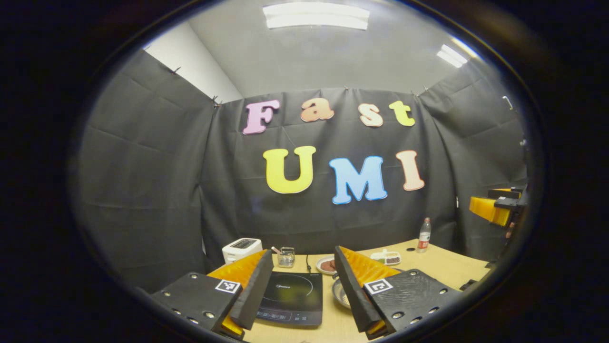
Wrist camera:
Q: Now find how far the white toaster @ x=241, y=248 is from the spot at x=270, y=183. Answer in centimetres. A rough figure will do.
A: 52cm
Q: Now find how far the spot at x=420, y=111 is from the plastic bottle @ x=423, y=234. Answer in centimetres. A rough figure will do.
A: 113cm
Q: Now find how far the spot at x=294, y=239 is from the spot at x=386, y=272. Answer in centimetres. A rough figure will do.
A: 93cm
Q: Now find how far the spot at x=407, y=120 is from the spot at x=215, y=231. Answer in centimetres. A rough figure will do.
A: 183cm
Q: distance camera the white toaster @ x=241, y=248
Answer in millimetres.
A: 584mm
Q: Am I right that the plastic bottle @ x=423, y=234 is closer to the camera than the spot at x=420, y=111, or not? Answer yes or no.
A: yes
